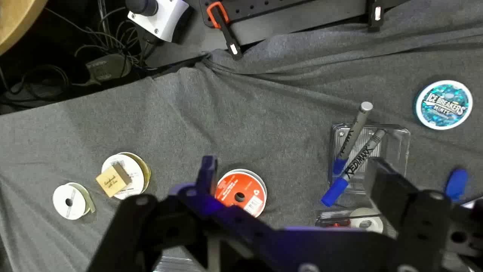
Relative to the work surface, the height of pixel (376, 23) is four centimetres.
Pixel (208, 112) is zero centimetres above the work surface.
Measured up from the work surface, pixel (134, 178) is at two centimetres.
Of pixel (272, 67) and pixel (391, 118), pixel (272, 67) is higher.
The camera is fifty-two centimetres above the work surface.
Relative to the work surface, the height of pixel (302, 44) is two centimetres.
